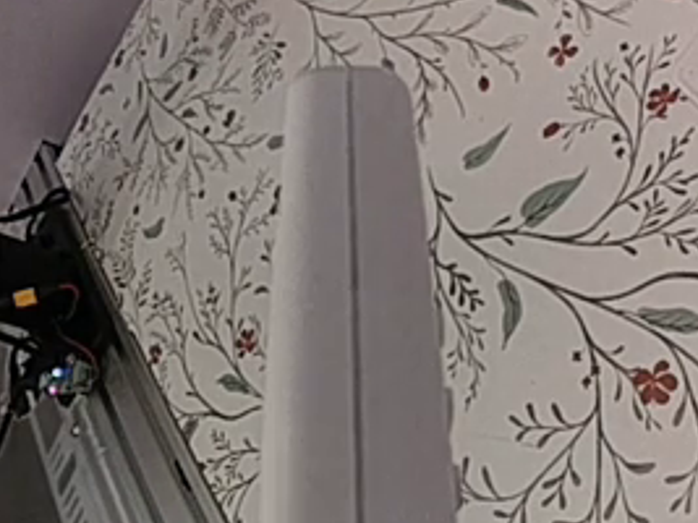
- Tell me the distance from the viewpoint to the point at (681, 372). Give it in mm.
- 270 mm
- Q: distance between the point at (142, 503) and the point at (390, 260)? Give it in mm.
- 435 mm
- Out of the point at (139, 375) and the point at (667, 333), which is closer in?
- The point at (667, 333)
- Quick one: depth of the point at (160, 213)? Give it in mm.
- 571 mm
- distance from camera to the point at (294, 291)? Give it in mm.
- 83 mm
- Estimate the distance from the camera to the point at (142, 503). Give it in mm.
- 482 mm
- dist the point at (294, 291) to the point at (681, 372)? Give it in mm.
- 220 mm
